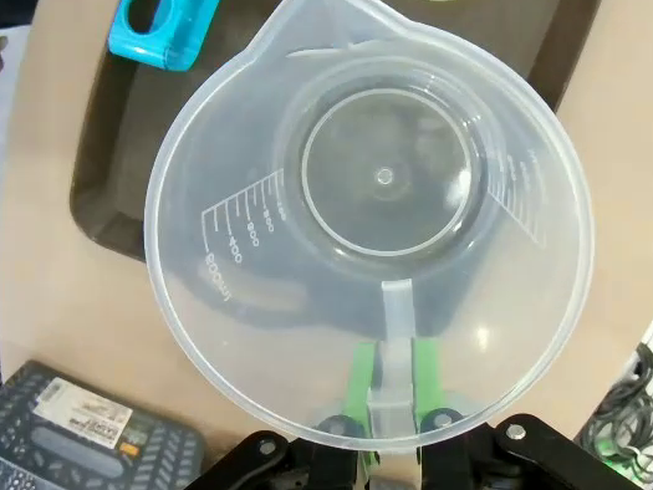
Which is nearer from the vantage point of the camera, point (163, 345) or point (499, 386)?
point (499, 386)

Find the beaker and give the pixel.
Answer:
[378, 180]

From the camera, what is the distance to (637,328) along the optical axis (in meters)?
0.358

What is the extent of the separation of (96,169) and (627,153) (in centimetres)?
40.0

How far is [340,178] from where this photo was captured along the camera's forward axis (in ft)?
0.601

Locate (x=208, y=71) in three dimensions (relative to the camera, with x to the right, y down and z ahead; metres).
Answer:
(-0.080, -0.115, 0.279)

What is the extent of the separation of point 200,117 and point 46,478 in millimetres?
318

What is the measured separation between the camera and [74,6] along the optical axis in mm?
260

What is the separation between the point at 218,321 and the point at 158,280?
22 millimetres

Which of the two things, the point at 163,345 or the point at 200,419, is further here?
the point at 200,419

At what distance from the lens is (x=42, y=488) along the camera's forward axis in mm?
435

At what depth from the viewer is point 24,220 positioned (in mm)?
319

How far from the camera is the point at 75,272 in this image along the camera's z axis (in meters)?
0.335

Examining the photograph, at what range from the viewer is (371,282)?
0.178 m

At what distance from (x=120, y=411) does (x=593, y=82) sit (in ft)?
1.572

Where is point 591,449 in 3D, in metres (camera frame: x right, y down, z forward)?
(0.392, 0.308, 0.545)

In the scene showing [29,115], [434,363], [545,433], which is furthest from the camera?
[29,115]

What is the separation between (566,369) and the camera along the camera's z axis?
372 millimetres
